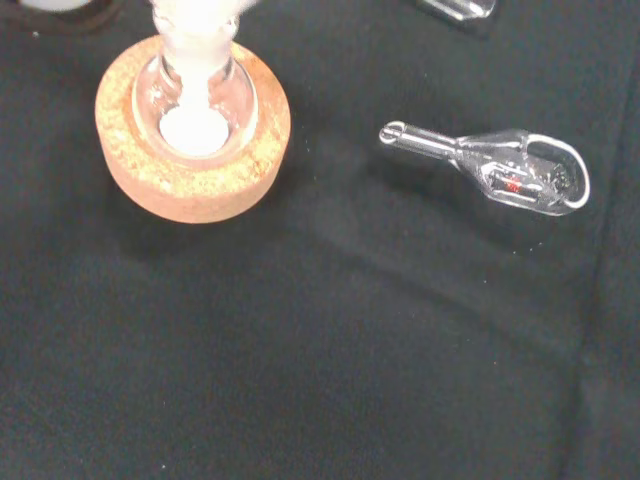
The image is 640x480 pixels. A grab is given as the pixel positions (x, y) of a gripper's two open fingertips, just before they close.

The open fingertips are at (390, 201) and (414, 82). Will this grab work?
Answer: No

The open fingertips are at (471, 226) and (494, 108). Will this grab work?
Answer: Yes

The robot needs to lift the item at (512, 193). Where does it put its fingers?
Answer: [[481, 124], [482, 212]]

